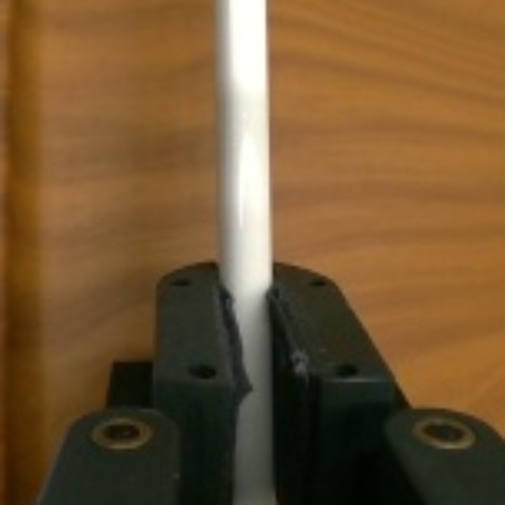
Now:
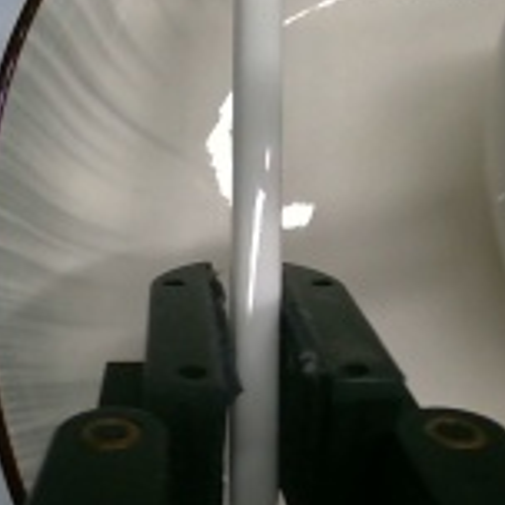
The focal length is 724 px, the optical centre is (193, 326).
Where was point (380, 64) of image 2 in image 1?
out of view
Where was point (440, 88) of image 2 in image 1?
out of view
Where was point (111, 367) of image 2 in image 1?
on the gripper
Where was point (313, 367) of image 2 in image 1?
on the gripper
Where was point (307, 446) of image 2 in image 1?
on the gripper
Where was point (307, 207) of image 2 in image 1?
out of view
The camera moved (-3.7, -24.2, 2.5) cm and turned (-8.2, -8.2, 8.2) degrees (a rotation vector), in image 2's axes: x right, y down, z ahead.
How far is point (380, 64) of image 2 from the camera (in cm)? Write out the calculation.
Same point in image 1: out of view, so can't triangulate
Estimated depth ≈ 13.0 cm
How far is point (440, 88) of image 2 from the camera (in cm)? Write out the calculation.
Same point in image 1: out of view, so can't triangulate
Estimated depth ≈ 13.1 cm
